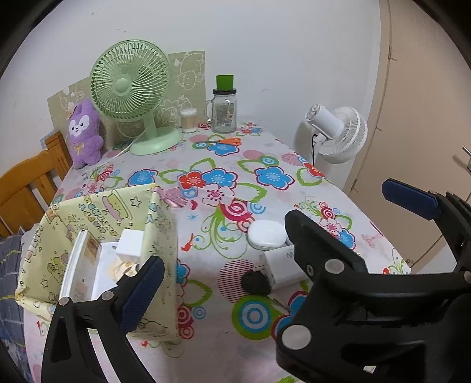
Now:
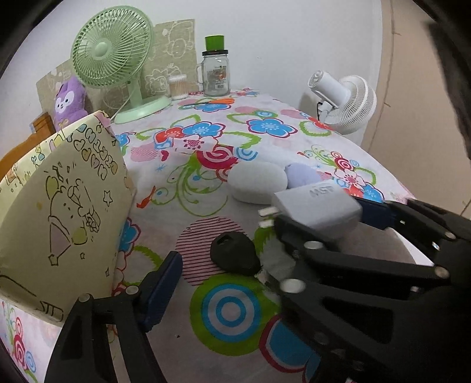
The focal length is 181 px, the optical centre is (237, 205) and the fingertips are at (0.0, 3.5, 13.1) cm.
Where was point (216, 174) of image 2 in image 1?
[237, 226]
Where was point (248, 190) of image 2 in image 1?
[260, 243]
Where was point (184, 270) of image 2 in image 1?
[225, 293]
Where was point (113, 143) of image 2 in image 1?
[167, 208]
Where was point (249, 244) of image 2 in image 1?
[263, 278]
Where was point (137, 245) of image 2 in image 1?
[190, 279]
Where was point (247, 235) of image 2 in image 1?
[262, 272]
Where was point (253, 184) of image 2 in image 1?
[263, 238]
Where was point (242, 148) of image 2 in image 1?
[254, 202]
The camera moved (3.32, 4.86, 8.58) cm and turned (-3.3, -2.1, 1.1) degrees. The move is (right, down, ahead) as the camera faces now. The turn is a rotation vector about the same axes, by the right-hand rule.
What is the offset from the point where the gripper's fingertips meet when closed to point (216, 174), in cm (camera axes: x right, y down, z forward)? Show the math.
Same point in image 1: (237, 226)
Lens distortion: small
Corrected for the turn = (237, 226) rotated by (3.3, 2.1, -1.1) degrees = (244, 215)
Shift in y = 215 − 174 = 41 px
Pixels from centre = 215 − 205 = 10 px
Depth = (focal length × move down − pixels from centre × move ahead) / shift = (181 × 4.86 − 10 × 8.58) / 41 = (879.66 − 85.8) / 41 = 793.86 / 41 = 19.4 cm
Right of the camera = (x − centre x) × depth / focal length = (216 − 237) × 19.4 / 181 = -2.3 cm
Down from the camera = (y − centre y) × depth / focal length = (174 − 205) × 19.4 / 181 = -3.3 cm
Offset = (right, down, depth) − fingertips = (-2.3, -3.3, 19.4) − (0.0, 3.5, 13.1) = (-2.3, -6.8, 6.3) cm
Would closing now pinch that exact spot? no
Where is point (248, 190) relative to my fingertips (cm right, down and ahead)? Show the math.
Same point in image 1: (260, 243)
Lens distortion: small
Corrected for the turn = (260, 243) rotated by (3.3, 2.1, -1.1) degrees = (267, 232)
Shift in y = 232 − 190 = 42 px
Pixels from centre = 232 − 205 = 27 px
Depth = (focal length × move down − pixels from centre × move ahead) / shift = (181 × 4.86 − 27 × 8.58) / 42 = (879.66 − 231.66) / 42 = 648 / 42 = 15.4 cm
Right of the camera = (x − centre x) × depth / focal length = (248 − 237) × 15.4 / 181 = 0.9 cm
Down from the camera = (y − centre y) × depth / focal length = (190 − 205) × 15.4 / 181 = -1.3 cm
Offset = (right, down, depth) − fingertips = (0.9, -1.3, 15.4) − (0.0, 3.5, 13.1) = (0.9, -4.8, 2.3) cm
Would closing now pinch that exact spot? no
